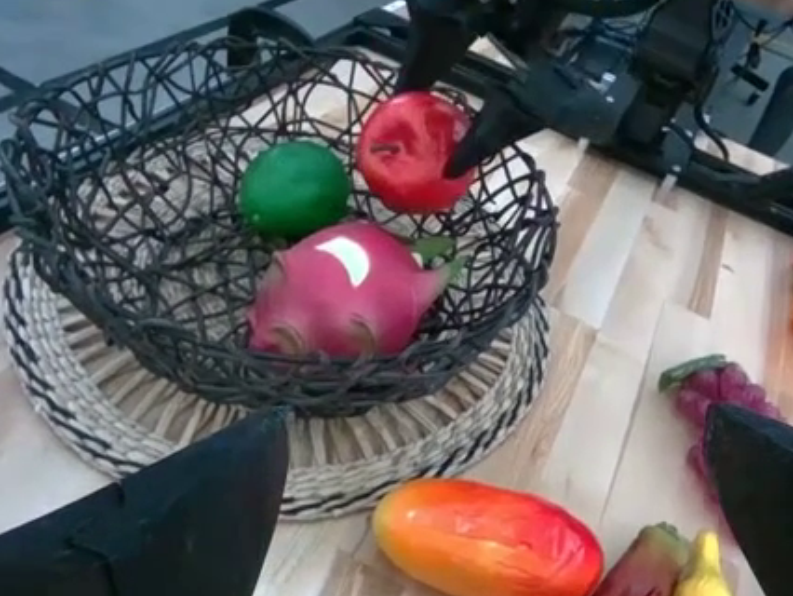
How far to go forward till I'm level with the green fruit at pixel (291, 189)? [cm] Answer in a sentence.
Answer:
The gripper's remaining advance to be level with the green fruit at pixel (291, 189) is 33 cm.
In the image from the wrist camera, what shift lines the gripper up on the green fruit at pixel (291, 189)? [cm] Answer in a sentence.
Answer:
To aim the arm at the green fruit at pixel (291, 189), jog it 12 cm to the left and 0 cm up.
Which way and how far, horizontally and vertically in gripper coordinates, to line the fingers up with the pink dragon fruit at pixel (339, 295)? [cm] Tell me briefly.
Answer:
Shift 6 cm to the left and 4 cm down.
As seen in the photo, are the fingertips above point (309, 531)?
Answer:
Yes.
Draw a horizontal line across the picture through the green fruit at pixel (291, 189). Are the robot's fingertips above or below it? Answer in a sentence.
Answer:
The robot's fingertips appear below the green fruit at pixel (291, 189) in the picture.
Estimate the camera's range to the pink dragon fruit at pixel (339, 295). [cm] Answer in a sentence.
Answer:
Measured from the camera, the pink dragon fruit at pixel (339, 295) is 31 cm away.
